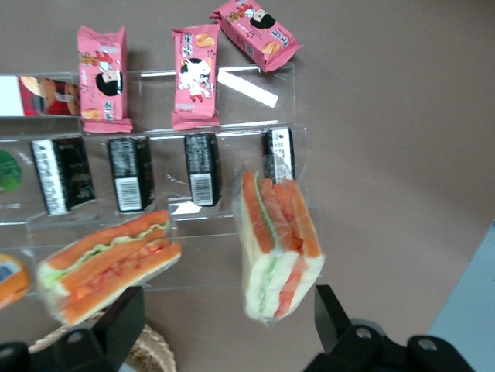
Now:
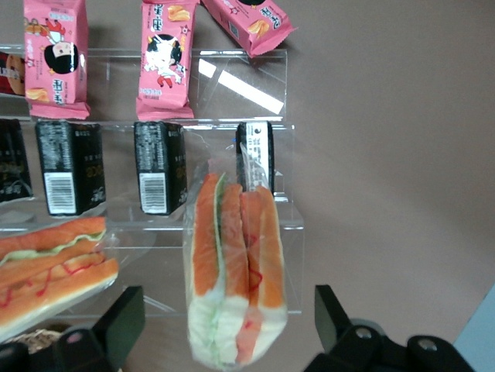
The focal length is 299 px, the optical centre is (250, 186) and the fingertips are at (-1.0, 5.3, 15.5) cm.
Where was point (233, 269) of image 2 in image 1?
[283, 236]
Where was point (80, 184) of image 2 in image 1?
[142, 186]
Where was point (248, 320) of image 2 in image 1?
[294, 271]
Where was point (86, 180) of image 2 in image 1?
[145, 182]
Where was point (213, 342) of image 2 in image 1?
[265, 293]
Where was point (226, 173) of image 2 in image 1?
[258, 170]
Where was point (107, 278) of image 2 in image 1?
[175, 256]
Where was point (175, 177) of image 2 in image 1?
[217, 175]
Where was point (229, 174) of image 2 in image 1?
[260, 171]
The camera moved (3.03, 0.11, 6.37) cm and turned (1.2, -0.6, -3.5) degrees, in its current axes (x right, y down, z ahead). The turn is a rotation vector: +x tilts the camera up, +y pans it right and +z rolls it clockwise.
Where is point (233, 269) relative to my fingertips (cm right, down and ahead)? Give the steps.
Same point in image 1: (283, 236)
Lens distortion: small
Without the rotation = (283, 236) rotated by (-1.2, 0.6, 3.5) degrees = (283, 245)
Parallax in x = 283 − 233 = 50 px
Pixels from centre = 283 − 250 = 33 px
Depth = (focal length × move right − pixels from centre × move ahead) ÷ parallax = (299 × 3.03 − 33 × 6.37) ÷ 50 = (905.97 − 210.21) ÷ 50 = 695.76 ÷ 50 = 13.9 cm
Right of the camera = (x − centre x) × depth ÷ focal length = (233 − 250) × 13.9 ÷ 299 = -0.8 cm
Down from the camera = (y − centre y) × depth ÷ focal length = (269 − 186) × 13.9 ÷ 299 = 3.9 cm
From the fingertips = (right, down, depth) − fingertips = (-0.8, 3.9, 13.9) − (-1.0, 5.3, 15.5) = (0.2, -1.4, -1.6) cm
If I closed now, would that point be between the fingertips? maybe
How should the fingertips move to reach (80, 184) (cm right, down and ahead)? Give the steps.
Same point in image 1: (142, 186)
Lens distortion: small
Without the rotation = (142, 186) rotated by (-1.2, 0.6, 3.5) degrees = (146, 186)
Parallax in x = 146 − 80 = 66 px
Pixels from centre = 146 − 250 = -104 px
Depth = (focal length × move right − pixels from centre × move ahead) ÷ parallax = (299 × 3.03 − (-104) × 6.37) ÷ 66 = (905.97 − (-662.48)) ÷ 66 = 1568.45 ÷ 66 = 23.8 cm
Right of the camera ≈ -13.7 cm
Down from the camera ≈ -0.2 cm
From the fingertips = (right, down, depth) − fingertips = (-13.7, -0.2, 23.8) − (-1.0, 5.3, 15.5) = (-12.7, -5.5, 8.3) cm
If I closed now, would that point be between the fingertips? no
